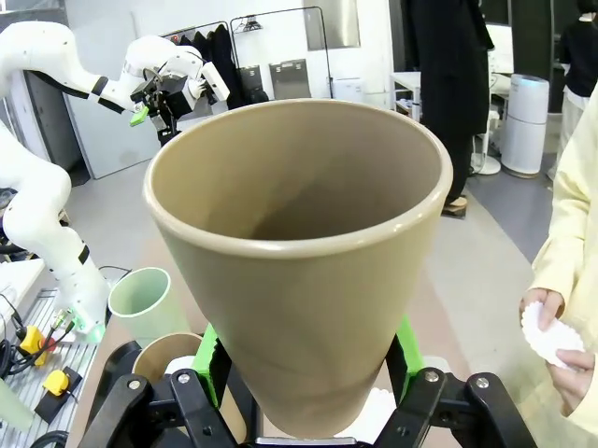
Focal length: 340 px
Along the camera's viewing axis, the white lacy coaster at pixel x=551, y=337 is 0.315 m out.
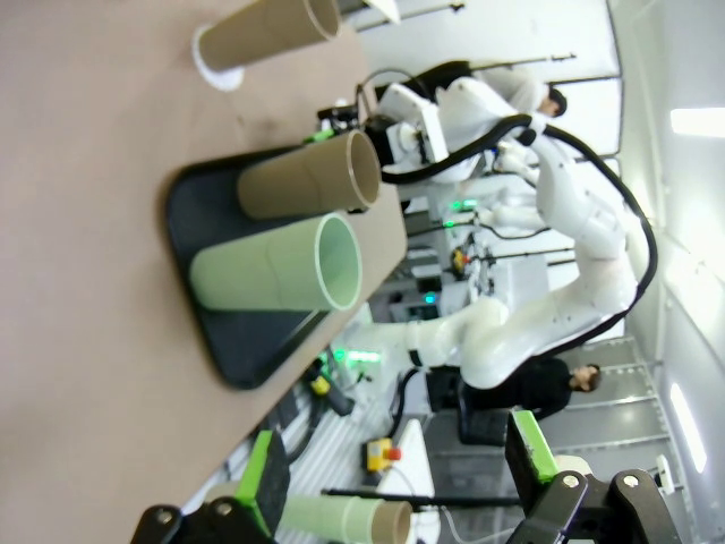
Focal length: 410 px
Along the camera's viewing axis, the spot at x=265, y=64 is 0.548 m out.
